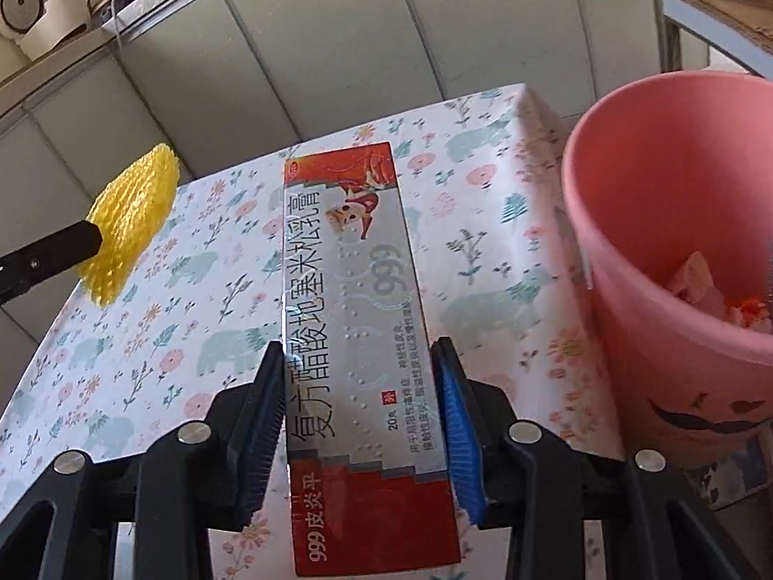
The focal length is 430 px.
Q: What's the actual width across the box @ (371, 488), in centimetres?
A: I'd estimate 3.7 cm.
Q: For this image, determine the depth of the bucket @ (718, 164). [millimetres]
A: It's roughly 239 mm from the lens.
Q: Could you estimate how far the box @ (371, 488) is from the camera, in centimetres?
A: Maybe 9.0 cm.
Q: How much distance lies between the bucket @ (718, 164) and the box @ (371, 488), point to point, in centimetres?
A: Roughly 32.8 cm.
